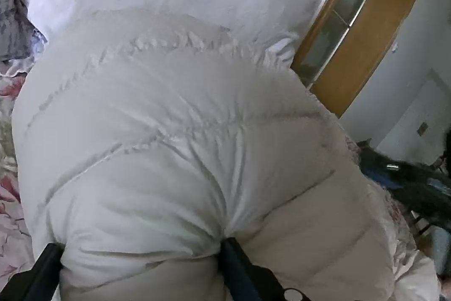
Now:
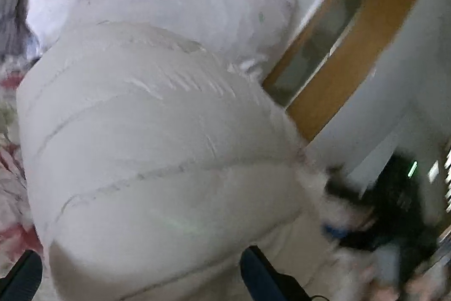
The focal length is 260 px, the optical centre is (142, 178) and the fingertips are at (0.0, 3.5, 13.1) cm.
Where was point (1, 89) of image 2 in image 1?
[5, 99]
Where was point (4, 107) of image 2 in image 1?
[9, 121]
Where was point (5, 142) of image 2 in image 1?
[15, 167]
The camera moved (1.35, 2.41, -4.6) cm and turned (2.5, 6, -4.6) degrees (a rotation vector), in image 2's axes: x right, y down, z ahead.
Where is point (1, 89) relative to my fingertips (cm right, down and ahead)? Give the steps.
Match in image 1: (5, 99)
Lens distortion: too large to triangulate
Depth: about 25.1 cm
Right of the camera: about -16.0 cm
Down from the camera: about -10.1 cm
Offset = (right, down, depth) - fingertips = (-16.0, -10.1, 25.1) - (0.0, 3.5, 13.1) = (-16.0, -13.6, 12.0) cm
Between the fingers? no
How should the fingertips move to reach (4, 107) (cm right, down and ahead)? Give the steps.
Match in image 1: (9, 121)
Lens distortion: too large to triangulate
Depth: about 23.8 cm
Right of the camera: about -14.5 cm
Down from the camera: about -7.5 cm
Offset = (right, down, depth) - fingertips = (-14.5, -7.5, 23.8) - (0.0, 3.5, 13.1) = (-14.5, -11.0, 10.7) cm
Between the fingers? no
